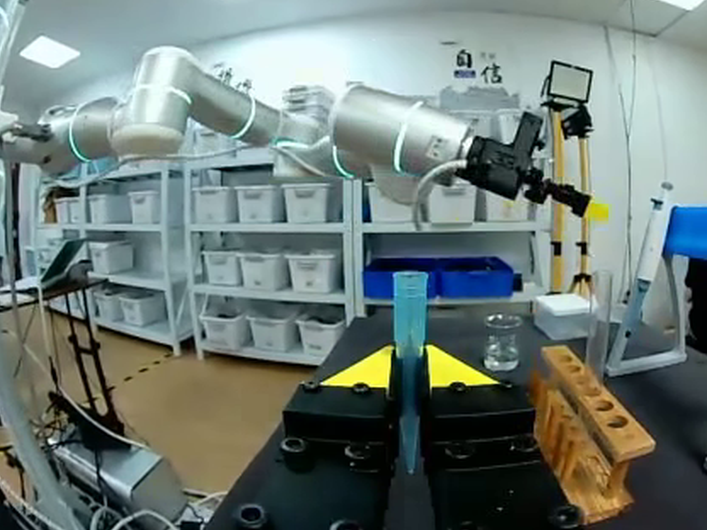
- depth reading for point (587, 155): 5.9 ft
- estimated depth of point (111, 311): 8.8 ft
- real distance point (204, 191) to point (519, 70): 8.0 ft
